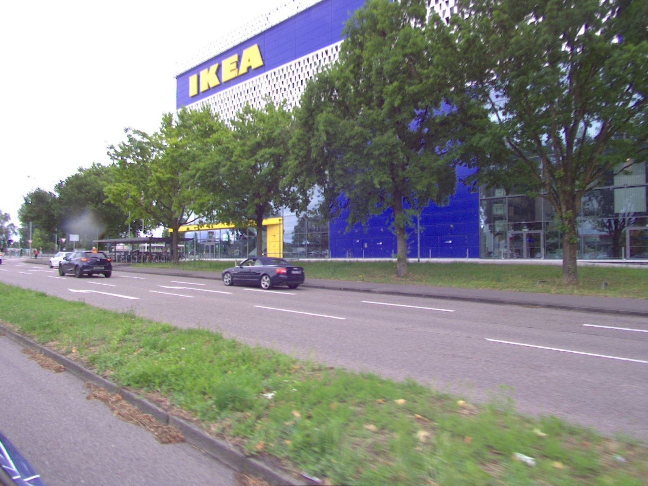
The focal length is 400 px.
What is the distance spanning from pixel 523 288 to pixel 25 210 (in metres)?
57.1

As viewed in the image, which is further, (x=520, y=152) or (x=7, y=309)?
(x=520, y=152)

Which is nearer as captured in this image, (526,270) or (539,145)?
(539,145)

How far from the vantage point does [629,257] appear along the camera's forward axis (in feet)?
95.1

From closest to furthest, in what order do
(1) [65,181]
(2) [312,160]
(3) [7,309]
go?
(3) [7,309] < (2) [312,160] < (1) [65,181]

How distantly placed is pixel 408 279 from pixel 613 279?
9133mm

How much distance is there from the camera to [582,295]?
48.1ft

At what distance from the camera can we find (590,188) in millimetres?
17598

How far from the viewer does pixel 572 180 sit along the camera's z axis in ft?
56.9

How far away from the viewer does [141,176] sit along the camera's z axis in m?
34.2

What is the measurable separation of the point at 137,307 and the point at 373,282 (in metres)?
12.7

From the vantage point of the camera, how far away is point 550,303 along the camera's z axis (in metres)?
12.8

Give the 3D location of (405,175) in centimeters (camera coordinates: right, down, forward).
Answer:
(401, -321, 1991)

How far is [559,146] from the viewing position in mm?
19657

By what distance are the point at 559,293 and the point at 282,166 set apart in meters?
15.7

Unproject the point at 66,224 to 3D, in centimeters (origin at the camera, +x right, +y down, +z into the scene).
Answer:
(-3138, -225, 4894)

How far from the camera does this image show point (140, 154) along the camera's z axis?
115 ft

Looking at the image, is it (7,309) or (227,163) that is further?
(227,163)

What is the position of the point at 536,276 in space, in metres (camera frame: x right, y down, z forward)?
(10.57, 1.61, 20.19)

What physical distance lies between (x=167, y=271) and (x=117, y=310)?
82.0 ft

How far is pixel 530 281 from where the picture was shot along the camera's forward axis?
1883cm

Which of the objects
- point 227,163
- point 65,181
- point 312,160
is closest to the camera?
point 312,160

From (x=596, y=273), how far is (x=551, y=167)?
5.79m
